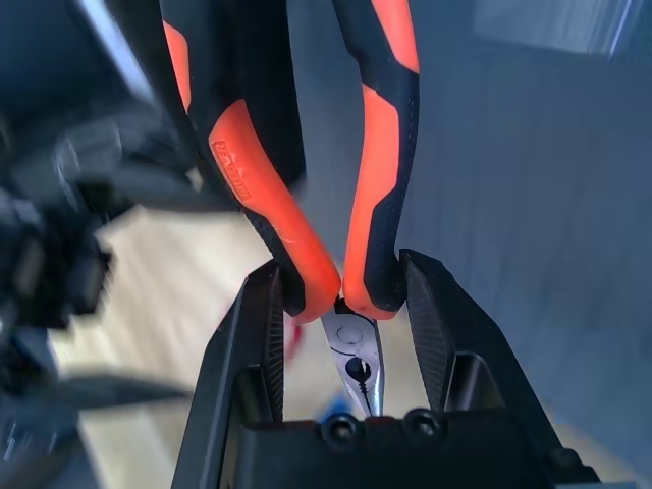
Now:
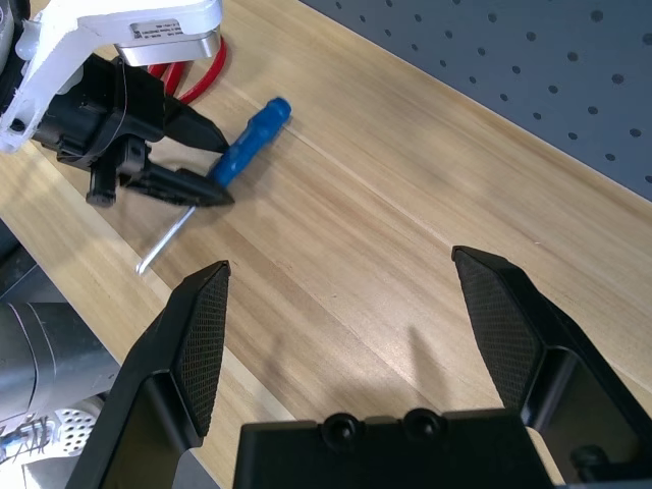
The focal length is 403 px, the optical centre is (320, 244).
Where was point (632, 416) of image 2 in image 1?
on the gripper
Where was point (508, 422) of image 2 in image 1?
on the gripper
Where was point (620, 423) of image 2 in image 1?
on the gripper
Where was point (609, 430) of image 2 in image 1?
on the gripper
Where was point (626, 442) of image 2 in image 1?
on the gripper
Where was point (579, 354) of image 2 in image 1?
on the gripper
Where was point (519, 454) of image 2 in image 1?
on the gripper
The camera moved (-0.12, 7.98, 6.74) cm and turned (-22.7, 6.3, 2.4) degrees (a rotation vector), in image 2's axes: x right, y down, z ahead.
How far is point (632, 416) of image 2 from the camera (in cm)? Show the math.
Match in image 1: it moves with the camera, so can't triangulate
Estimated depth ≈ 6.7 cm
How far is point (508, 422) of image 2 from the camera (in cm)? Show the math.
Match in image 1: it moves with the camera, so can't triangulate
Estimated depth ≈ 6.5 cm
